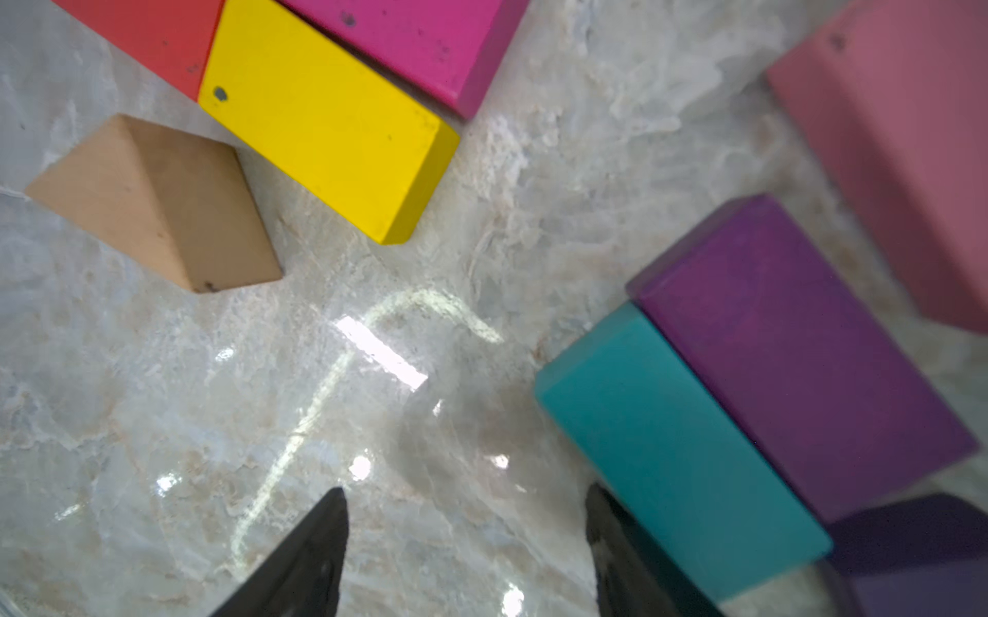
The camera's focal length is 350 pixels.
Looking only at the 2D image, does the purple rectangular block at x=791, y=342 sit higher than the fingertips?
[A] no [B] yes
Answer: [B] yes
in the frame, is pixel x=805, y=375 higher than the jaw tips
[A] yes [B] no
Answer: [A] yes
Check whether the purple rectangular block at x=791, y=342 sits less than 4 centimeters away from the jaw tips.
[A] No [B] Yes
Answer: [A] No
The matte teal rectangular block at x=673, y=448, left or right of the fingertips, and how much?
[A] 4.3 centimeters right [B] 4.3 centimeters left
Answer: [A] 4.3 centimeters right
